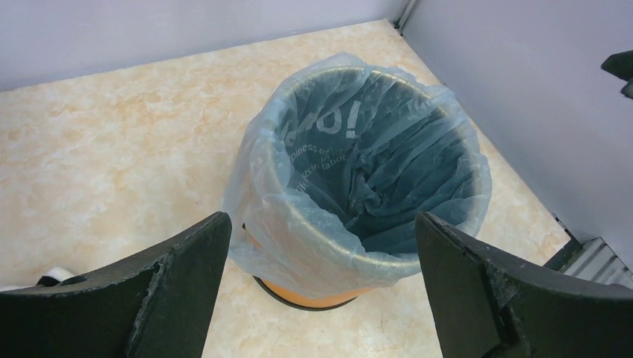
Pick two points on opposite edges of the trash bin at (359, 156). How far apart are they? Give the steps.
True span ≈ 22.2 cm
Opposite edges: (296, 73), (393, 284)
Span in the image = sqrt((393 - 296)^2 + (284 - 73)^2) = 232 px
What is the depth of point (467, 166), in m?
0.334
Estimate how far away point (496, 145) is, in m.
0.810
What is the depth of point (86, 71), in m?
0.560
